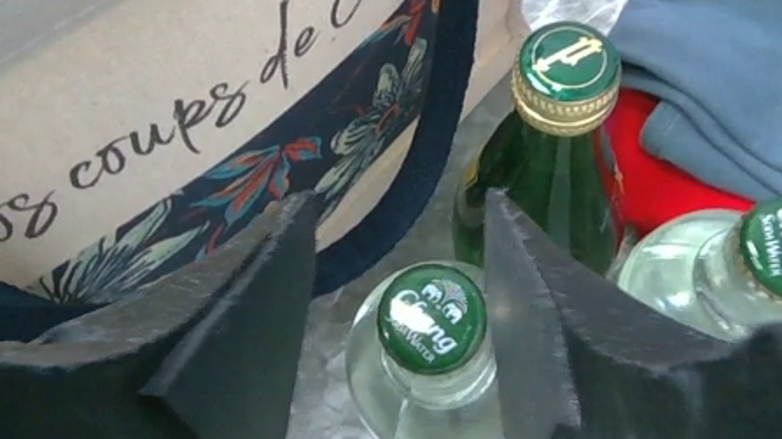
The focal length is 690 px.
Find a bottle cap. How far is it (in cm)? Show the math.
Location: (569, 67)
Opposite edges: (565, 21), (565, 135)
Apparent size = 135 − 21 = 114 px
Real size ≈ 3.0 cm
Depth = focal length × real size ÷ apparent size = 690 × 3.0 ÷ 114 = 18.2 cm
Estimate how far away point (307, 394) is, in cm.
31.9
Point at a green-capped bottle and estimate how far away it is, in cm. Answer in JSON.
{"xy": [550, 154], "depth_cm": 19.7}
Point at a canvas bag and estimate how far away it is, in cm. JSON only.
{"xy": [219, 49], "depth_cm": 16.9}
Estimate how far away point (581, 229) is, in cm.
23.3
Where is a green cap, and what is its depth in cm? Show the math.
Location: (432, 308)
Opposite edges: (431, 263), (431, 373)
Apparent size = 373 − 263 = 110 px
Real size ≈ 2.6 cm
Depth = focal length × real size ÷ apparent size = 690 × 2.6 ÷ 110 = 16.3 cm
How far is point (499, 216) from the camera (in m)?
0.129
